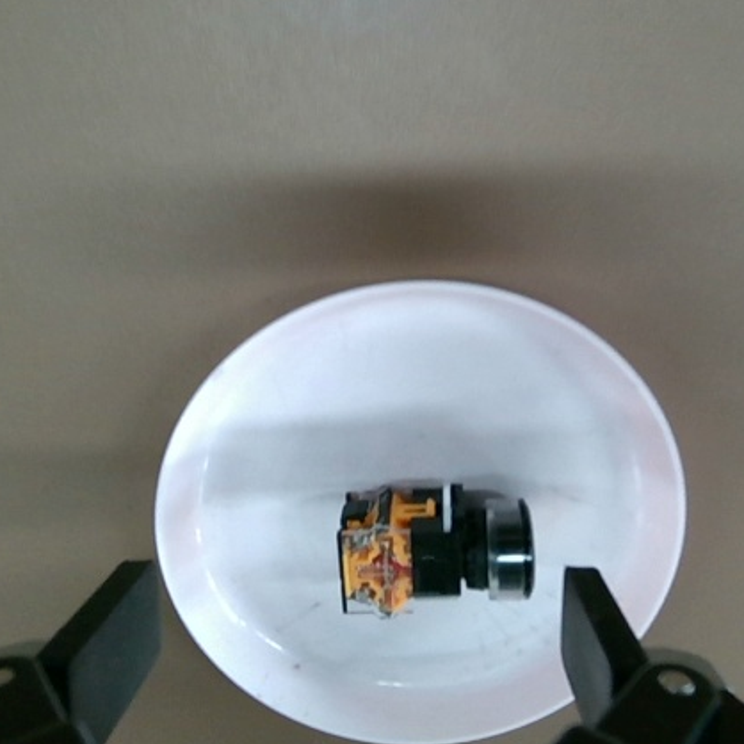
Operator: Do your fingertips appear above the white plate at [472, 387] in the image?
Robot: No.
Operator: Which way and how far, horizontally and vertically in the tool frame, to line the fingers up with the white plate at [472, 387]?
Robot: Right: 3.3 cm and up: 3.1 cm.
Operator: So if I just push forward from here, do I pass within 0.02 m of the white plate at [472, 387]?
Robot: No.
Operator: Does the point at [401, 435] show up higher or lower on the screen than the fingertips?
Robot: Higher.
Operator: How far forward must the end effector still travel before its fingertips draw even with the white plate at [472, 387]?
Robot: 8.4 cm.
